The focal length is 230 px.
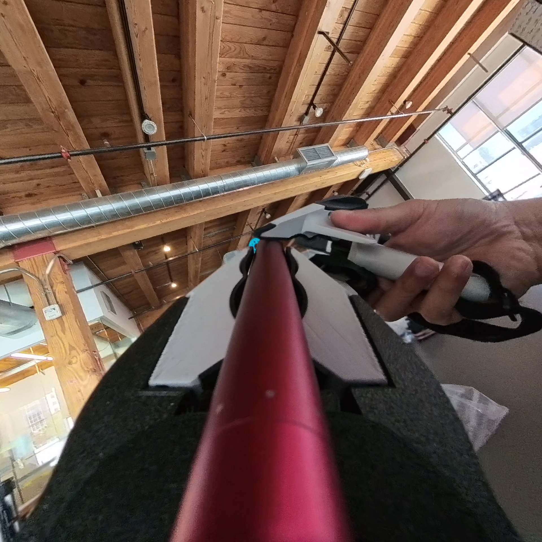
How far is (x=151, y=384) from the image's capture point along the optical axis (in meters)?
0.062

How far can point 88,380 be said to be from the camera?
214.3cm

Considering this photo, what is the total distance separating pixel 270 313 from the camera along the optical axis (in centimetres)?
7.0

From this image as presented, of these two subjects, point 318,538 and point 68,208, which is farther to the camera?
point 68,208

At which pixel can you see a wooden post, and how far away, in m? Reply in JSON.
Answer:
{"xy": [64, 322], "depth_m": 2.254}

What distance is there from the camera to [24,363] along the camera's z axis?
3824mm

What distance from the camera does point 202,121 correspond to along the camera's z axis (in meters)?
2.436

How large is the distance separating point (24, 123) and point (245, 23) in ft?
7.097

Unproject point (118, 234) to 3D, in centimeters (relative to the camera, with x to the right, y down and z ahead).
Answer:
(-185.8, -44.4, 276.4)

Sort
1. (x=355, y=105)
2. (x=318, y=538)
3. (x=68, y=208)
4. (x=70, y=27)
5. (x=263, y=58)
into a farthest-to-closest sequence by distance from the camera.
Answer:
(x=355, y=105) → (x=263, y=58) → (x=68, y=208) → (x=70, y=27) → (x=318, y=538)

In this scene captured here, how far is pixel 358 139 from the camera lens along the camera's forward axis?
472.9cm

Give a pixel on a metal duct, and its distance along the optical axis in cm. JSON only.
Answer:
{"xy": [176, 193], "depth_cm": 273.4}

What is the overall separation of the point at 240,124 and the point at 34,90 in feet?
6.787

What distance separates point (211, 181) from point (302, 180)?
6.041 feet

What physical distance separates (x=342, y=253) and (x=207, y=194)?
3.069m

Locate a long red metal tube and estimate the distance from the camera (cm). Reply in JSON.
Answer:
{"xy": [264, 381], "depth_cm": 4.9}

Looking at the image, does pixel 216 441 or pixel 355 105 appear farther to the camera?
pixel 355 105

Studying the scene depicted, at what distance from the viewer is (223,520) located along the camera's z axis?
0.125 feet

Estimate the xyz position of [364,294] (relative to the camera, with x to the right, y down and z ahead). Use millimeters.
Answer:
(82, 21, 199)

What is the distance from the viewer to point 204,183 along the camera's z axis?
9.524ft
